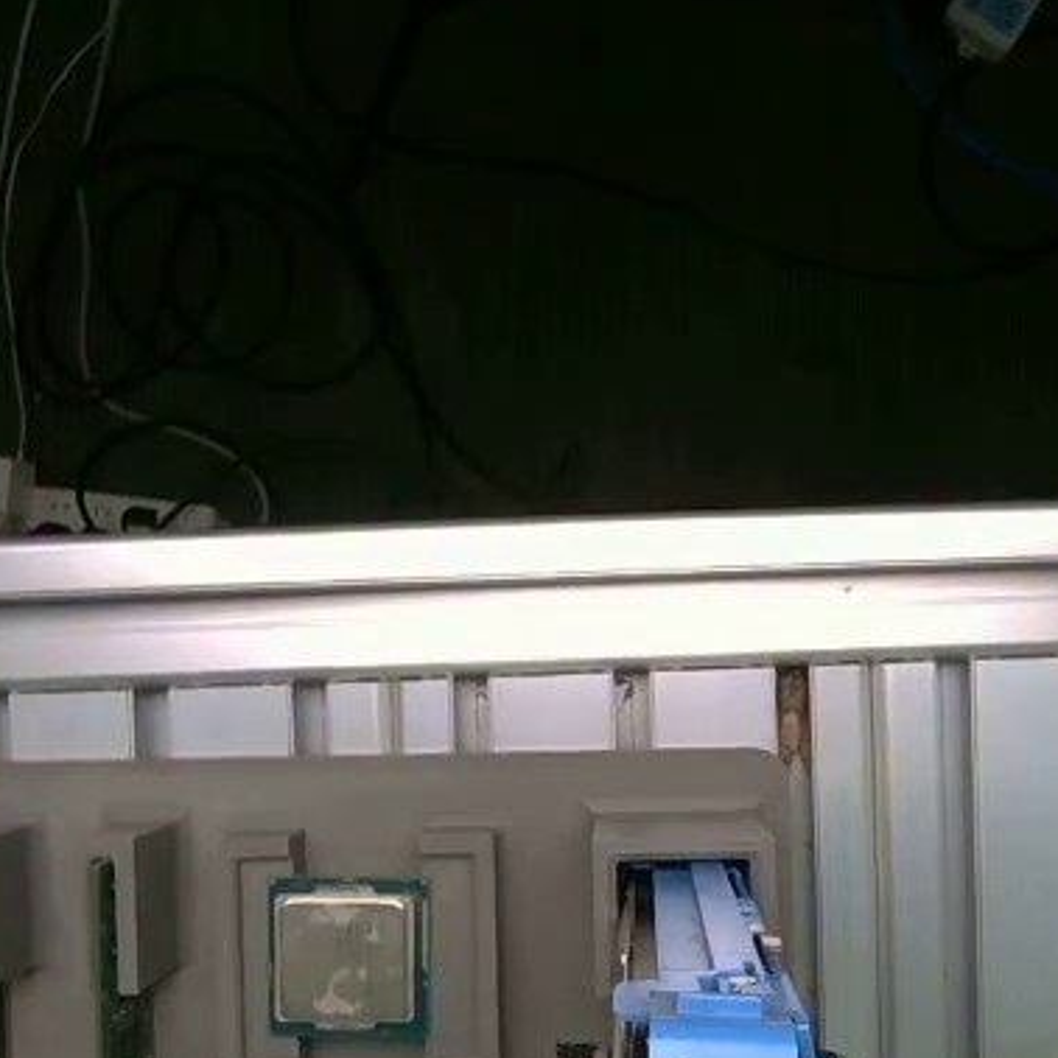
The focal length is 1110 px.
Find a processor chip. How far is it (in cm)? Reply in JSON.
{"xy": [351, 958], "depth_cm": 25.4}
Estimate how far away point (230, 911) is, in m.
0.257
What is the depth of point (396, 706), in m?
0.274
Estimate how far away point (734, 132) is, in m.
1.088
